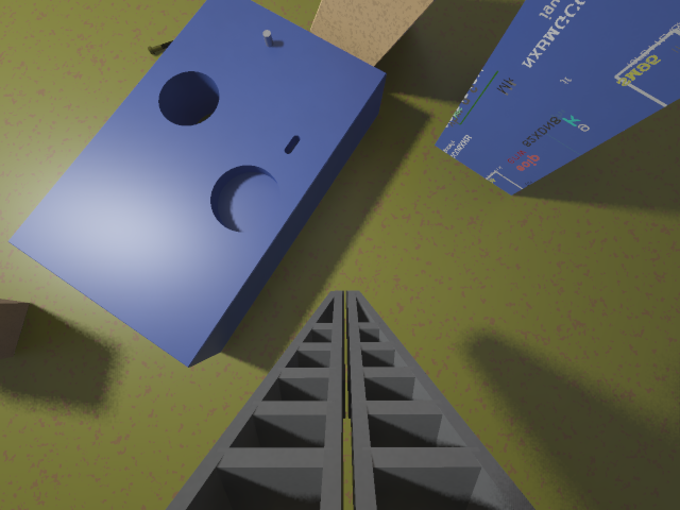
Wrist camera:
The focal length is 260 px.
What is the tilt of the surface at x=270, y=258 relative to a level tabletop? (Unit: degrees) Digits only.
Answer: 90
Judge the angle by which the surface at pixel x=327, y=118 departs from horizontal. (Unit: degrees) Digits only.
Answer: 0
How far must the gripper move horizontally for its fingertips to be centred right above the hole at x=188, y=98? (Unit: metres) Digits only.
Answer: 0.142
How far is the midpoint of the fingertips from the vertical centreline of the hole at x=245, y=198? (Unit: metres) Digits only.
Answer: 0.075
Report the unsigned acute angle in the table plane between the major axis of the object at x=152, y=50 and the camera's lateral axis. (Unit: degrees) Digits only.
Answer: 22
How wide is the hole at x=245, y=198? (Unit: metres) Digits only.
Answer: 0.037
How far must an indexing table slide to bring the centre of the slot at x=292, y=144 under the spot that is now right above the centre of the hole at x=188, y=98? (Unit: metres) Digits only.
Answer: 0.065
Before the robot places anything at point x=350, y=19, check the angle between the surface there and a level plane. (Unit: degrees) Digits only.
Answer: 90
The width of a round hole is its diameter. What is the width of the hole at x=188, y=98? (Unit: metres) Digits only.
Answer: 0.034
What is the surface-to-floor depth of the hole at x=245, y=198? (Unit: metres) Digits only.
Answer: 0.008
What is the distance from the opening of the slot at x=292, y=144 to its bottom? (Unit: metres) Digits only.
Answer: 0.006
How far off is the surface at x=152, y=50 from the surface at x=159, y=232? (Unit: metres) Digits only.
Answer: 0.149
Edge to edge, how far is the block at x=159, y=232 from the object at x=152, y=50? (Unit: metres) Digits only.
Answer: 0.035
